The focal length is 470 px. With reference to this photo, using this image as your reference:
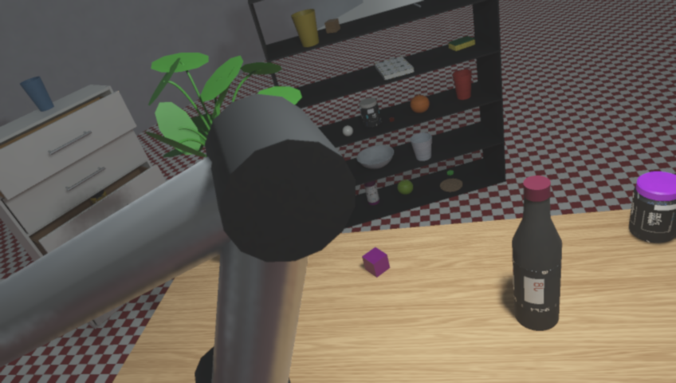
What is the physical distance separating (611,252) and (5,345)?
2.599 feet

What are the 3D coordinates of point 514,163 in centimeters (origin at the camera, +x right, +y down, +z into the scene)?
(84.1, -13.1, 221.8)

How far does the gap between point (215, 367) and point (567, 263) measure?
1.905 ft

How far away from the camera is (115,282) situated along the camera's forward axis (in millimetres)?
354

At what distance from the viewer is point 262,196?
0.946 ft

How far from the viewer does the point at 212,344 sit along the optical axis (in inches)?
30.27

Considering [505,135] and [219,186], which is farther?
[505,135]

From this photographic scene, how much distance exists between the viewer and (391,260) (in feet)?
2.745

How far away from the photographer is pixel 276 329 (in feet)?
1.190

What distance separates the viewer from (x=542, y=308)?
0.624 m

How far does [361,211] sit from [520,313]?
60.24 inches

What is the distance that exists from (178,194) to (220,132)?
52 mm

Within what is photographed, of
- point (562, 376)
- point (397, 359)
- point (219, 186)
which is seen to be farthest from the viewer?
point (397, 359)

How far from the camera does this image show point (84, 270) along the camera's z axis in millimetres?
355

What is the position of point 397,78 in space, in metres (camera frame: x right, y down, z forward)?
(0.228, -0.433, 1.790)

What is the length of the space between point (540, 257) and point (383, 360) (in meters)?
0.262

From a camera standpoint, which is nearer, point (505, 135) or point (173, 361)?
point (173, 361)

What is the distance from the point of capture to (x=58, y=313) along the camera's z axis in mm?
373

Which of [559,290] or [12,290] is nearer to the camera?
[12,290]

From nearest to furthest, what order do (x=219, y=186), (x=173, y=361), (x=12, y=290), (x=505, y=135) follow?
1. (x=219, y=186)
2. (x=12, y=290)
3. (x=173, y=361)
4. (x=505, y=135)

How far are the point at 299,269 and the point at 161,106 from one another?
0.506 m

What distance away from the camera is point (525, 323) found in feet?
2.147

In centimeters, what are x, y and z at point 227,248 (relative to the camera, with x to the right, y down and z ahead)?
(-8.1, 4.2, 34.0)
